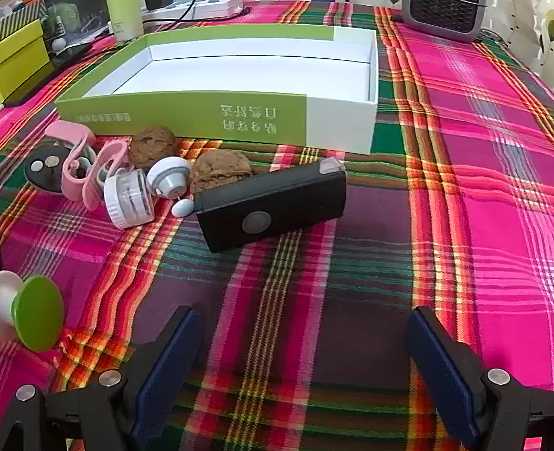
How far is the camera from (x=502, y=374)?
6.4cm

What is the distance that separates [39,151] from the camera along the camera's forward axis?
6.75 inches

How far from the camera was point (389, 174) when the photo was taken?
0.168 meters

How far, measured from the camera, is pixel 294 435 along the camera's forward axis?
0.301ft

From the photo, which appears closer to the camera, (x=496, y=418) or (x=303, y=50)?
(x=496, y=418)

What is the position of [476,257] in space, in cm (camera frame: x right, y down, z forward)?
(9.3, 1.5, 12.9)

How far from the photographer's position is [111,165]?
0.540ft

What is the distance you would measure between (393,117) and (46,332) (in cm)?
23.9

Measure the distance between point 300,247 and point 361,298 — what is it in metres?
0.036

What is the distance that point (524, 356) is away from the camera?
0.096 metres

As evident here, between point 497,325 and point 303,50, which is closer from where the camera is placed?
point 497,325

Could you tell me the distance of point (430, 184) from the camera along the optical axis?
16.1 centimetres

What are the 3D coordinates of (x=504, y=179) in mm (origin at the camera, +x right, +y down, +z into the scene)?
(139, -29, 162)

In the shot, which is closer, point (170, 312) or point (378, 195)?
point (170, 312)

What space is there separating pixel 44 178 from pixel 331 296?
0.184 meters

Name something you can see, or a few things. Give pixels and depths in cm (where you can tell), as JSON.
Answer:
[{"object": "plaid tablecloth", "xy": [486, 189], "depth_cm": 15.7}, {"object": "pink strap", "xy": [85, 161], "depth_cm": 17.6}, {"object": "green-and-white spool", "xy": [23, 313]}, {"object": "green-and-white open box", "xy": [219, 114], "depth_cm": 18.1}, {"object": "white jar", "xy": [129, 198], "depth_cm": 14.0}]

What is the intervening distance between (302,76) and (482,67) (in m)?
0.225

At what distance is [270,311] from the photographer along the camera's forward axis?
0.124 meters
